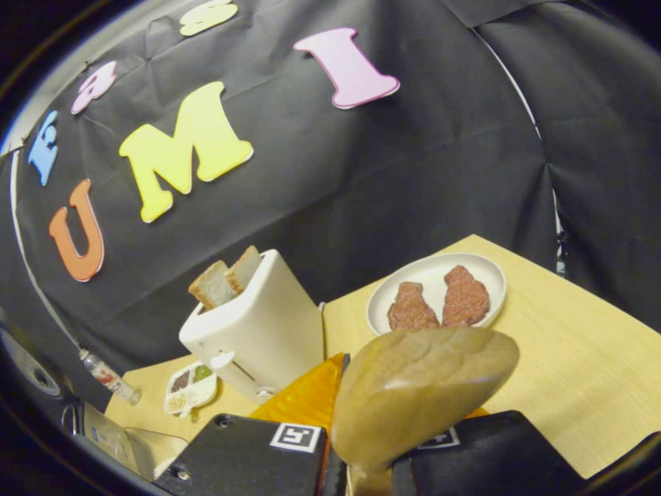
Depth of the spot at pixel column 494, row 80 from the viewer? Answer in a sentence.
=> The distance from the camera to the spot at pixel column 494, row 80 comes out to 0.472 m.
How far is the spot at pixel column 372, row 289 from the spot at pixel column 551, row 404? Answer in a sentence.
=> Measured in 3D, the distance from the spot at pixel column 372, row 289 to the spot at pixel column 551, row 404 is 0.389 m.
What is the distance between the camera and the spot at pixel column 315, row 163? Answer in a sentence.
=> The spot at pixel column 315, row 163 sits 0.562 m from the camera.
Depth reading at the spot at pixel column 372, row 289? Answer in a sentence.
=> Along the camera's viewing axis, the spot at pixel column 372, row 289 is 0.487 m out.
Check whether the distance from the camera to the spot at pixel column 204, row 342 is below 0.4 m. (Y/N)
=> Y
depth of the spot at pixel column 143, row 225
Answer in a sentence.
=> The camera is separated from the spot at pixel column 143, row 225 by 0.585 m.
Depth difference? the spot at pixel column 456, row 192 vs. the spot at pixel column 551, row 404. Answer in a sentence.
=> From the camera, the spot at pixel column 456, row 192 is more distant than the spot at pixel column 551, row 404 by 0.459 m.
How far off is the spot at pixel column 204, row 342 from the spot at pixel column 494, row 80? Answer in a sentence.
=> Measured in 3D, the distance from the spot at pixel column 494, row 80 to the spot at pixel column 204, row 342 is 0.920 m.
